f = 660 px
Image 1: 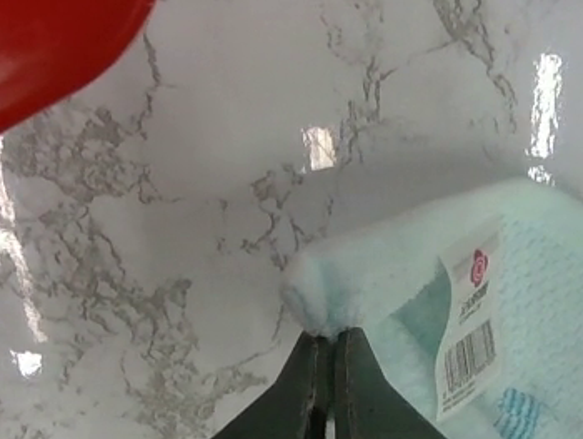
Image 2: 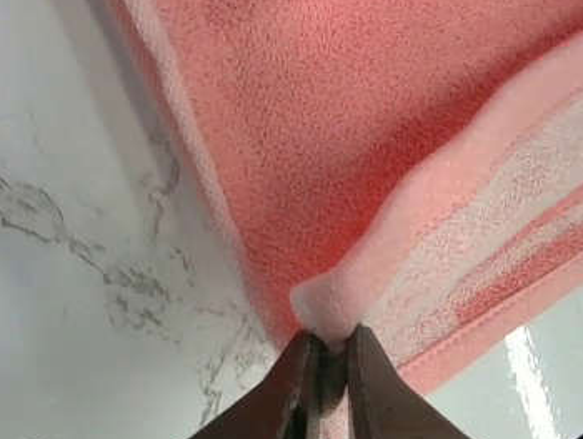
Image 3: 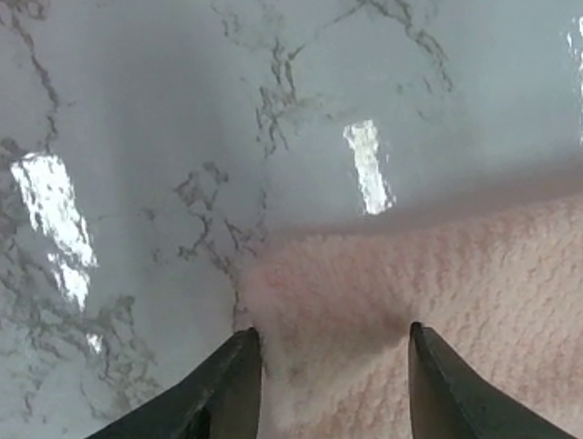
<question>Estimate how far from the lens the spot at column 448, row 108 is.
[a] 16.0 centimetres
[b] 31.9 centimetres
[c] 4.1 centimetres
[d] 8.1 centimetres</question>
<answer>a</answer>
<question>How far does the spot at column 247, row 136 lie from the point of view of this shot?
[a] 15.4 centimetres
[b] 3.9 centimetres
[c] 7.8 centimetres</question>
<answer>a</answer>
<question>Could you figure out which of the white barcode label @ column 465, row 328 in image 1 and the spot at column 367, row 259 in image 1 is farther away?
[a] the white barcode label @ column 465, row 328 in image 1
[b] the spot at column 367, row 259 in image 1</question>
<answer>a</answer>
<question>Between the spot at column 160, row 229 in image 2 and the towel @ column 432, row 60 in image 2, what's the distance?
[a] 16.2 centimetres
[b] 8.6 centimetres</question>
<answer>b</answer>
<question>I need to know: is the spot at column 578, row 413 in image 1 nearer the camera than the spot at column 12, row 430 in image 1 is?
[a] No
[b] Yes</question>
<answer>a</answer>
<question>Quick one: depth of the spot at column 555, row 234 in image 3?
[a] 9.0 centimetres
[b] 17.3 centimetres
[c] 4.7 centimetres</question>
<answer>b</answer>
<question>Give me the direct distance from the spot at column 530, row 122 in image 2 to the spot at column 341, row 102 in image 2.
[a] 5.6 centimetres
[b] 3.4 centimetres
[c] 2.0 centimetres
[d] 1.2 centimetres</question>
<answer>a</answer>
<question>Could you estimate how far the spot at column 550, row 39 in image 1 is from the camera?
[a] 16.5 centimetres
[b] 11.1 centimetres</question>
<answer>a</answer>
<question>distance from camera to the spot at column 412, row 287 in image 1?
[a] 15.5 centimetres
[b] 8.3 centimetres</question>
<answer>a</answer>
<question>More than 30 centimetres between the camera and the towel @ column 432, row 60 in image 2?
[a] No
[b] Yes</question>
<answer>a</answer>
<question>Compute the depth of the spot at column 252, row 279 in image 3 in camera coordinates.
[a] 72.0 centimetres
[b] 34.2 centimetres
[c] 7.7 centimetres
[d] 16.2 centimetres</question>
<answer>d</answer>
